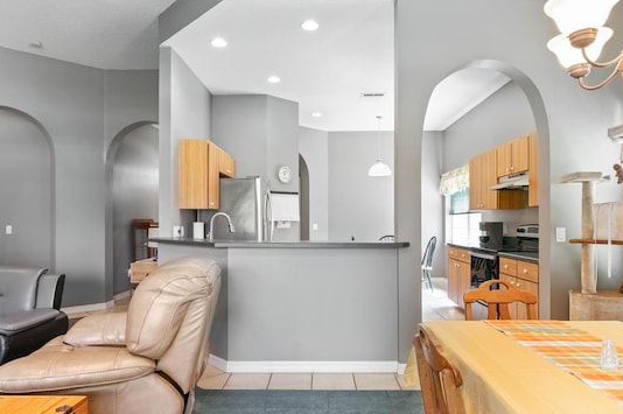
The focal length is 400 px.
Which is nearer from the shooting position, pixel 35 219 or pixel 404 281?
pixel 404 281

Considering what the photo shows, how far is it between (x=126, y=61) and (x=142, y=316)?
14.5 feet

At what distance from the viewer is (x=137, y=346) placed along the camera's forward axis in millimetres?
1796

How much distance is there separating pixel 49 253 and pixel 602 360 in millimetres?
5999

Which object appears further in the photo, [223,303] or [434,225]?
[434,225]

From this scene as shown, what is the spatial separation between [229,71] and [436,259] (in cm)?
552

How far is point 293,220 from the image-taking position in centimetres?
640

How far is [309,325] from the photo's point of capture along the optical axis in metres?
3.19

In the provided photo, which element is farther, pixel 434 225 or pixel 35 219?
pixel 434 225

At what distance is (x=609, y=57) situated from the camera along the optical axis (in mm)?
3231

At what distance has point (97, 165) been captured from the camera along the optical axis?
5432 mm

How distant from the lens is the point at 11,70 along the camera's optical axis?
15.9 ft

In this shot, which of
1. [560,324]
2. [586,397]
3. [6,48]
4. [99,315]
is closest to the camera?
[586,397]

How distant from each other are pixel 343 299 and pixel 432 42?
2.19m

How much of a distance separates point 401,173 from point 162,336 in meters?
2.18

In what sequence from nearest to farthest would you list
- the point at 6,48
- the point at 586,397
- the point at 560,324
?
1. the point at 586,397
2. the point at 560,324
3. the point at 6,48

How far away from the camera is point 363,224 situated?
8.25 meters

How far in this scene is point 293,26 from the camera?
146 inches

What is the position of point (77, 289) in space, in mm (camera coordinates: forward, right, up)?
(5286, -3117, -1105)

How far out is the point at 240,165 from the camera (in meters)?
5.84

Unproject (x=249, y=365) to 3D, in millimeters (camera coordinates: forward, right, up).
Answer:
(3167, -499, -1269)

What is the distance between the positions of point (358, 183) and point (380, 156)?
714 mm

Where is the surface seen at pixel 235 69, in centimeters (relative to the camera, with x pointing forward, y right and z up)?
(477, -91, 163)
